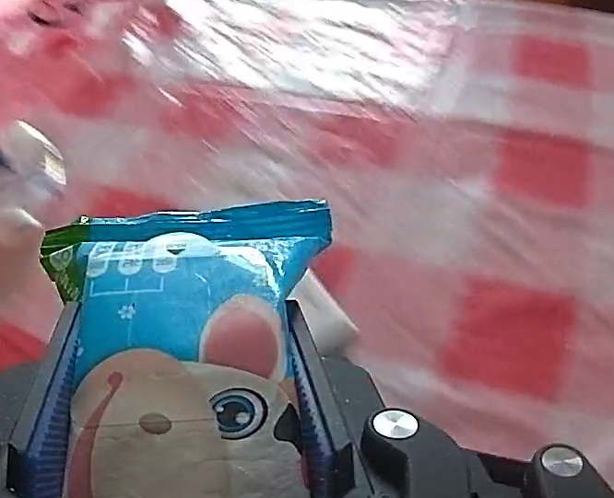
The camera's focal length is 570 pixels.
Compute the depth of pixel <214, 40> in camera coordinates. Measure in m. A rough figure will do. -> 0.44 metres
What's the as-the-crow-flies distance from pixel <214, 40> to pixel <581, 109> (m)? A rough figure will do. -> 0.29 metres
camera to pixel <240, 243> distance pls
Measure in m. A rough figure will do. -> 0.12 metres
